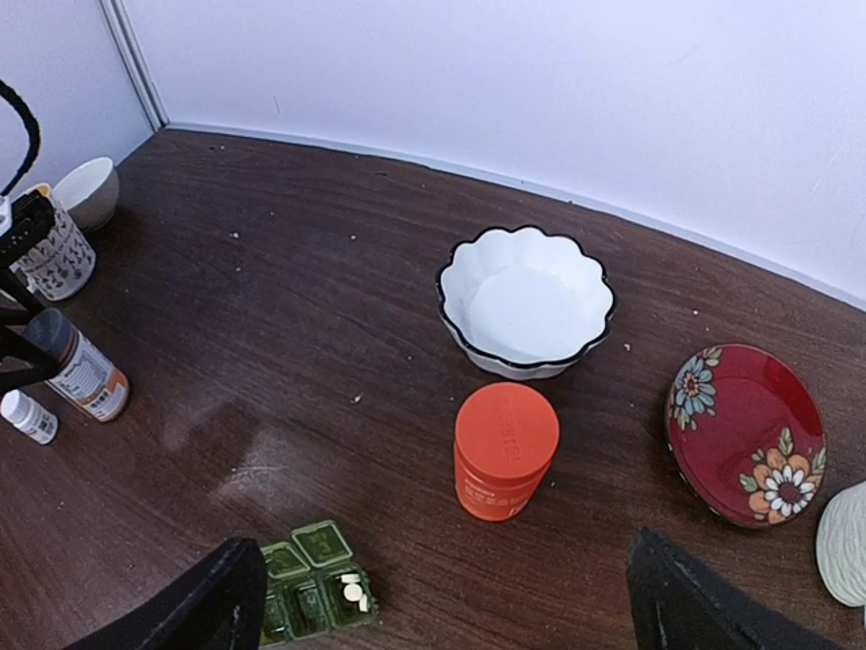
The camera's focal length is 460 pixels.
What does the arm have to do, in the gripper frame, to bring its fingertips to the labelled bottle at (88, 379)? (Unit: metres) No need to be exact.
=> Left: 0.29 metres, down: 0.08 metres and forward: 0.19 metres.
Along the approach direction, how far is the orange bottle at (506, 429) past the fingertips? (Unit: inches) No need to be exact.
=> Approximately 5 inches.
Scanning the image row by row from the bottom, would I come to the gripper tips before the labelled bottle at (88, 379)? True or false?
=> True.
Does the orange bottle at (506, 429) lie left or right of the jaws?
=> Right.
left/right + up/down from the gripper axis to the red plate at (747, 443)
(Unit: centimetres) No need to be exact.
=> Right: 24 centimetres and down: 12 centimetres.
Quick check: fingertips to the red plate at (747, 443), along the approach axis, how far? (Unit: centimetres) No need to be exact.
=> Approximately 17 centimetres.
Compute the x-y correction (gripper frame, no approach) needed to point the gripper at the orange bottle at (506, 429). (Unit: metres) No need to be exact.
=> Right: 0.03 metres and down: 0.05 metres.
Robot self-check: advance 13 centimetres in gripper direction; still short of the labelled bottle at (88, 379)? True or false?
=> True.
